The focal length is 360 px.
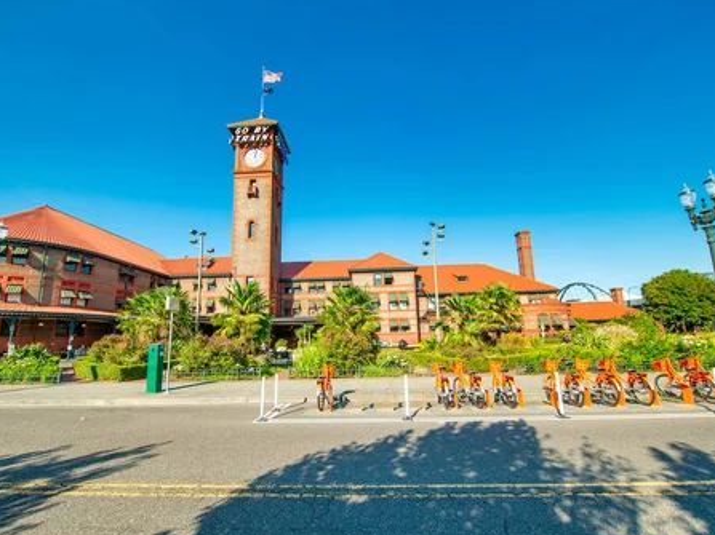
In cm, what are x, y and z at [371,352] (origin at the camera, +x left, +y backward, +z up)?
(-77, -2001, -481)

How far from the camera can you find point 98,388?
14.8 meters

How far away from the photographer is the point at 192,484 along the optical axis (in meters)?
4.68

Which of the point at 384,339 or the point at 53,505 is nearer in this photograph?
the point at 53,505

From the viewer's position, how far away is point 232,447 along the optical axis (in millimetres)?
6399

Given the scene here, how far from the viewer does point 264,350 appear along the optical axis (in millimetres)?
29735

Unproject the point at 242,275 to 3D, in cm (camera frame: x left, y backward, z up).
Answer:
(1377, -4304, -118)

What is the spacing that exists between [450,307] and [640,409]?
2109 centimetres

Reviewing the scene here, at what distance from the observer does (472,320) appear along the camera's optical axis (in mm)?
28941

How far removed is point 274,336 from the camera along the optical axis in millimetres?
46826

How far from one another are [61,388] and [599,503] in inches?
751

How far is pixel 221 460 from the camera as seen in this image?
5667 mm

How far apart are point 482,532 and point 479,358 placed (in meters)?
15.7

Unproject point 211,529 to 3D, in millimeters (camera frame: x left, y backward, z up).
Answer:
(1495, -3540, -2702)

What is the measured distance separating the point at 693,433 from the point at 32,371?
24.5m

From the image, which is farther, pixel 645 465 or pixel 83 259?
pixel 83 259

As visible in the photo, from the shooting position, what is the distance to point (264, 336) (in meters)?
25.6

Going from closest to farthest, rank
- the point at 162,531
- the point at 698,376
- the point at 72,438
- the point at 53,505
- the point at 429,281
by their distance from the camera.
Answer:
the point at 162,531, the point at 53,505, the point at 72,438, the point at 698,376, the point at 429,281

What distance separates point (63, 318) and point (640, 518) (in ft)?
139

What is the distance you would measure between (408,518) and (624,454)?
425cm

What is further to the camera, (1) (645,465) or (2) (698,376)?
(2) (698,376)

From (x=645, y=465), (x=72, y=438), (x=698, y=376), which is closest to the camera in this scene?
(x=645, y=465)

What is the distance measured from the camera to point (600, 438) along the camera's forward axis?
6.79m
